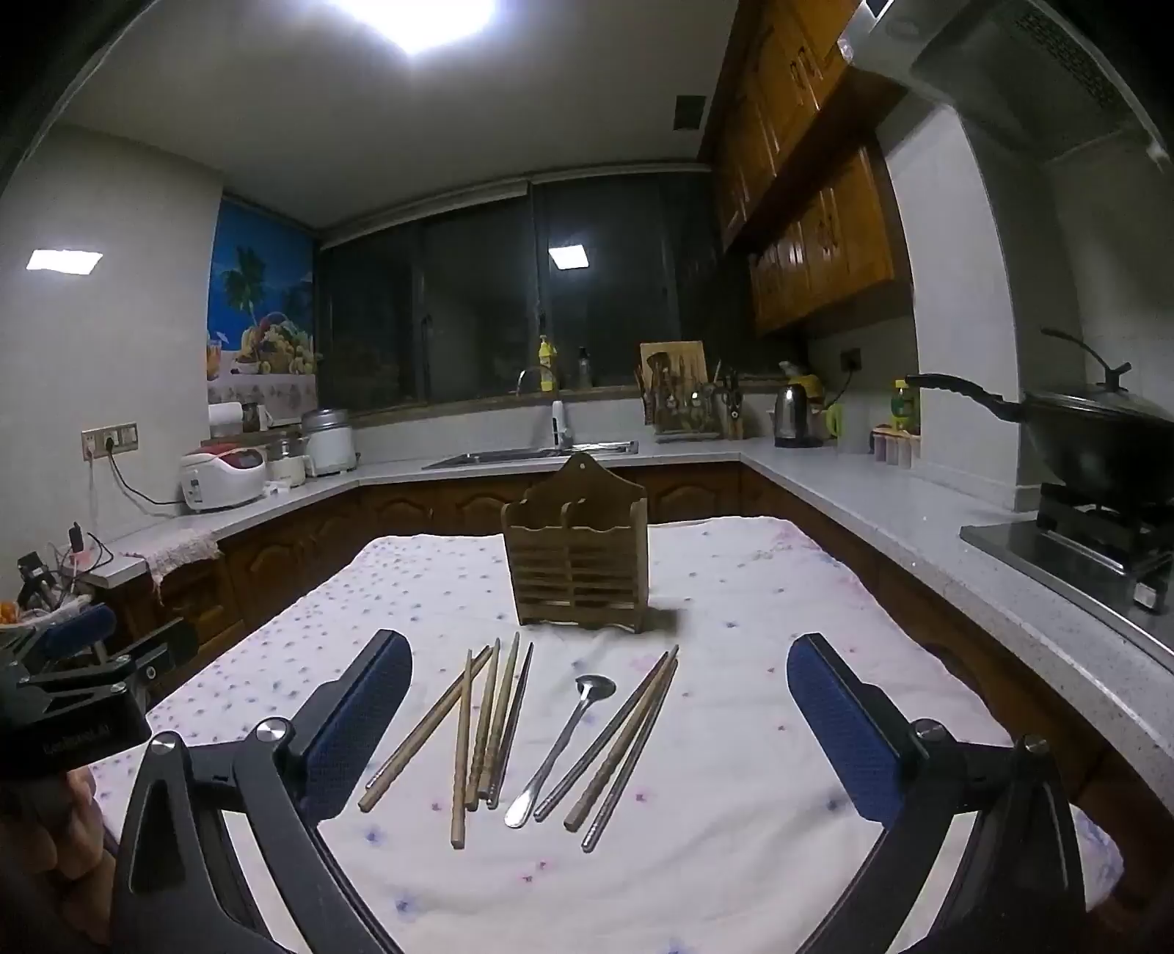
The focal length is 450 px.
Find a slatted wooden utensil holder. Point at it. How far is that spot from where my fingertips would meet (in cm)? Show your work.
Where the fingertips would meet: pixel (598, 627), depth ≈ 12.9 cm
Slatted wooden utensil holder: pixel (577, 534), depth ≈ 45.8 cm
Forward = object depth - fingertip depth = 45.8 - 12.9 = 32.9 cm
Right of the fingertips ≈ -1.9 cm
Down from the fingertips ≈ -0.4 cm
Distance = sqrt(forward^2 + right^2 + down^2) = sqrt(32.9^2 + (-1.9)^2 + (-0.4)^2) = 33.0 cm
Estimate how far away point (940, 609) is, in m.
0.395
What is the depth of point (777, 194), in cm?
115.2
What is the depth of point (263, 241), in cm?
154.1
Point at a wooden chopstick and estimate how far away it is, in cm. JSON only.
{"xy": [580, 766], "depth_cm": 27.7}
